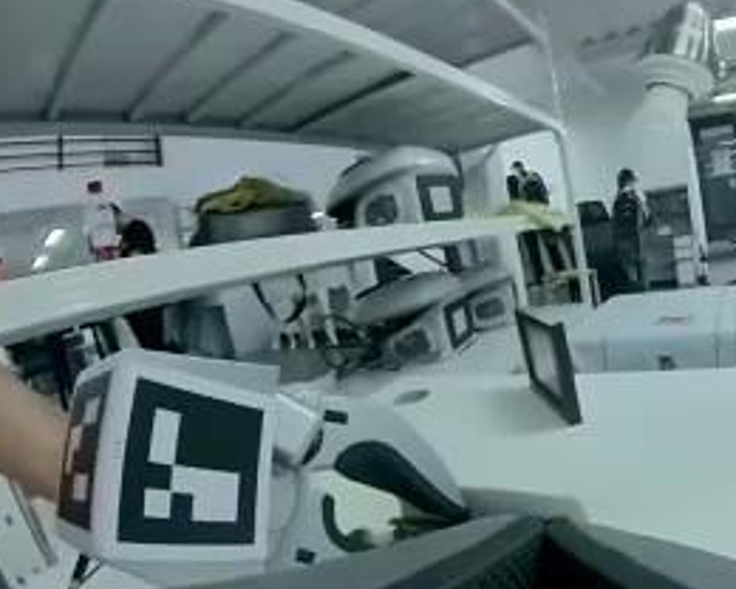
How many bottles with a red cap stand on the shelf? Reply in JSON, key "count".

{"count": 1}

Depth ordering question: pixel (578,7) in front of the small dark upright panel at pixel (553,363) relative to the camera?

no

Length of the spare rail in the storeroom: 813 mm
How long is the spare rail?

The spare rail is 813 mm long.

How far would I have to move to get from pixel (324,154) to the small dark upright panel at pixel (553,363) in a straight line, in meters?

4.2 metres

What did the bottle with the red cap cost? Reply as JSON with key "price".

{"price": "can't tell from the photo"}

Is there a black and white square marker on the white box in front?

Yes, there is.

